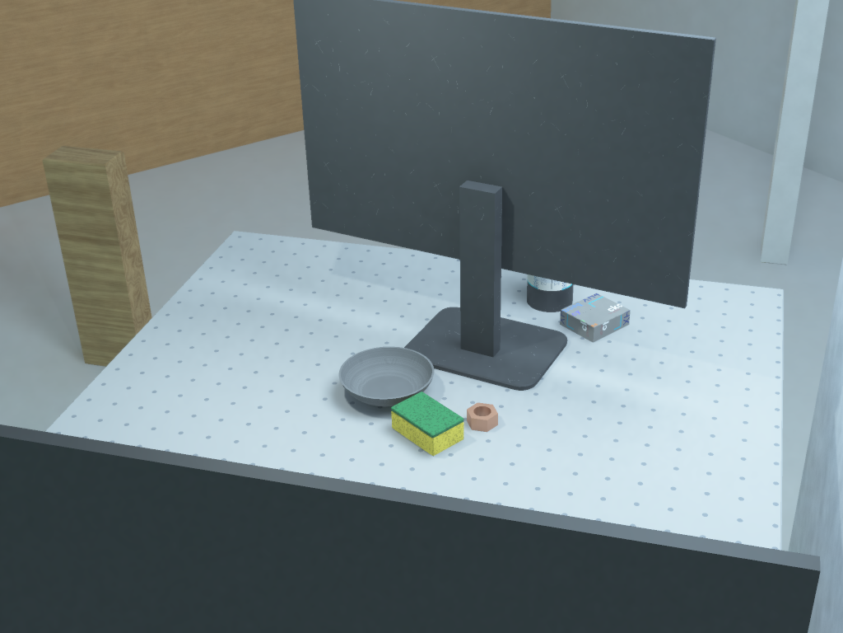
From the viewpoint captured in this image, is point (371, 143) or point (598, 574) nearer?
point (598, 574)

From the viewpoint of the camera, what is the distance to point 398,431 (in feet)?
5.105

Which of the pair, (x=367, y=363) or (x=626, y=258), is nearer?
(x=626, y=258)

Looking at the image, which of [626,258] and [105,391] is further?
[105,391]

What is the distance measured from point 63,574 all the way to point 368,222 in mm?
687

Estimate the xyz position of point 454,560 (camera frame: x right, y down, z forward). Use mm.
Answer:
(33, 251, 1157)

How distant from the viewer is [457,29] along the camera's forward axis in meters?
1.504

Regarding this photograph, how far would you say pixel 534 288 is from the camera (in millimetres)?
1825

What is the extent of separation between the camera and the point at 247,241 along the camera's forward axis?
208.1cm

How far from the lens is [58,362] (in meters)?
3.382

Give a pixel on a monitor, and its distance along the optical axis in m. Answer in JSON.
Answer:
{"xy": [505, 157], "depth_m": 1.561}

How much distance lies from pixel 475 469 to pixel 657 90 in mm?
540

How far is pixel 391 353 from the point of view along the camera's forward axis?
168.6cm

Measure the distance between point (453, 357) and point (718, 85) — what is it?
342.8 centimetres

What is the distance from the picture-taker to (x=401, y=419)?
5.052ft

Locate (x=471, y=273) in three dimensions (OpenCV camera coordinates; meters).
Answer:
(0.073, -0.063, 1.648)

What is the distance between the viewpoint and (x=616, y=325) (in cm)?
177.1

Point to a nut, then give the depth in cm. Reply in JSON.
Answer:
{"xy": [482, 417], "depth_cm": 155.2}

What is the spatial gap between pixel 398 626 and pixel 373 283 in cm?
81.0
